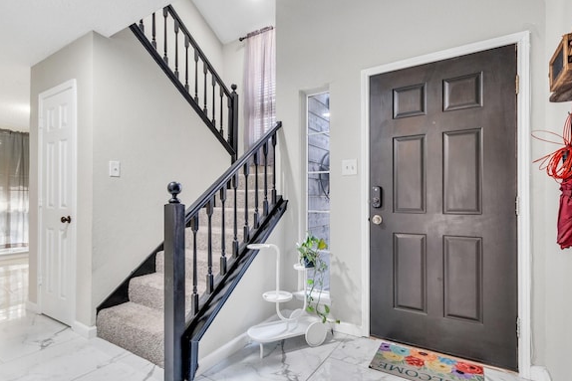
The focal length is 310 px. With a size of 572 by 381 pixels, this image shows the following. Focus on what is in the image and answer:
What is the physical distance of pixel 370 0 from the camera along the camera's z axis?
231 centimetres

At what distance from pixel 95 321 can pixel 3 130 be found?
527 cm

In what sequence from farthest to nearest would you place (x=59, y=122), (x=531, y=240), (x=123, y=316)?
(x=59, y=122), (x=123, y=316), (x=531, y=240)

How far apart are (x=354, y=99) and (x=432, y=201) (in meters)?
0.93

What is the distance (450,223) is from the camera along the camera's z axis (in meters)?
1.99

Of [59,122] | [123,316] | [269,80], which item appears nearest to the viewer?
[123,316]

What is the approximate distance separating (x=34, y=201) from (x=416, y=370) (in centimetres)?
348

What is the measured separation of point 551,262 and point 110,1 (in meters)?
3.07

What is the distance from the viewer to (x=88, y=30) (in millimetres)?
2400

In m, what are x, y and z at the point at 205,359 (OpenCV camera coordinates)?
(-0.48, 1.01, 1.83)

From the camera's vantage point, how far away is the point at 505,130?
6.06ft

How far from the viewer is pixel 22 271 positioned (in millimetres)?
4458

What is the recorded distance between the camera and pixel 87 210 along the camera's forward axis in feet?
7.84

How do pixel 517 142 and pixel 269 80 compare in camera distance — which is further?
pixel 269 80

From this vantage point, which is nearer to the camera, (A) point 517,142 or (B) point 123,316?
(A) point 517,142

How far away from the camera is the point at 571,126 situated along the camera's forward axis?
1.39 meters

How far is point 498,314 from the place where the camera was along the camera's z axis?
1.84 metres

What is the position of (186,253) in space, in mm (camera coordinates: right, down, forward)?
(-859, 546, 2679)

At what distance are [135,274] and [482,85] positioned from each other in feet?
9.63

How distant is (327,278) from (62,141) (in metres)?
2.54

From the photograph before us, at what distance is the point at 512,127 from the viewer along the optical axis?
1830 mm

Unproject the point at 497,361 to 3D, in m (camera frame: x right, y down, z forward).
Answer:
(1.26, 1.02, 1.83)
